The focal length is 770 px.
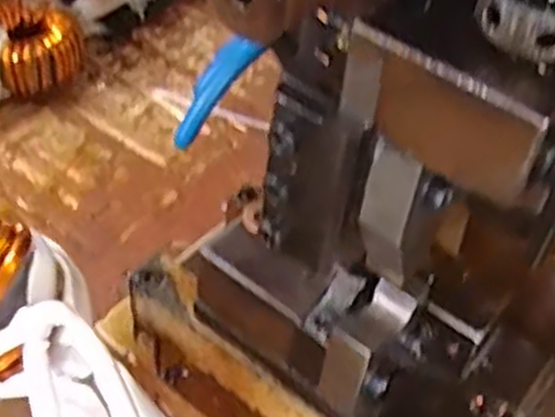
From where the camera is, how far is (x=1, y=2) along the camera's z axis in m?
0.54

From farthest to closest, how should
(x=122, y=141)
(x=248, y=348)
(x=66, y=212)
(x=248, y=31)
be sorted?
(x=122, y=141) > (x=66, y=212) > (x=248, y=348) > (x=248, y=31)

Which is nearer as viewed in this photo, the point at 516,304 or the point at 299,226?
the point at 299,226

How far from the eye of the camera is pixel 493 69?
194 mm

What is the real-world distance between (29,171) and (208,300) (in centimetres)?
23.6

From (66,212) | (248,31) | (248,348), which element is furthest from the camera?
(66,212)

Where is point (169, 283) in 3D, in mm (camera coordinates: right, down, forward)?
(-48, 33, 342)

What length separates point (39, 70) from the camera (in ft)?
1.75

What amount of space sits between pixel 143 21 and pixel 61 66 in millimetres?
102

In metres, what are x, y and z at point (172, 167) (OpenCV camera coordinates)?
(-0.070, -0.028, 0.519)

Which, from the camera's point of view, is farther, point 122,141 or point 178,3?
point 178,3

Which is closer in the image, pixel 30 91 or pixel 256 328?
pixel 256 328

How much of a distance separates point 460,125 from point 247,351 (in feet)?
0.53

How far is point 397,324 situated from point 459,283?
0.03m

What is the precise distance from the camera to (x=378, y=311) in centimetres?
28.8

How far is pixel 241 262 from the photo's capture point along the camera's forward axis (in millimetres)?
302

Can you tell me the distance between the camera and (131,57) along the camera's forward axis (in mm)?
595

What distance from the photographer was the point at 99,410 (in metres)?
0.23

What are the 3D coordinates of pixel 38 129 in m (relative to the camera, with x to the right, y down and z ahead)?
(-0.161, -0.053, 0.526)

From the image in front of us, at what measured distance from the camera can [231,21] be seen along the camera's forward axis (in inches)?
11.32

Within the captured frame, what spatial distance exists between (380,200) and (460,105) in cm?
4.3

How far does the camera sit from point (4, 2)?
1.767 ft

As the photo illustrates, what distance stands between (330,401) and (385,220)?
0.10 meters
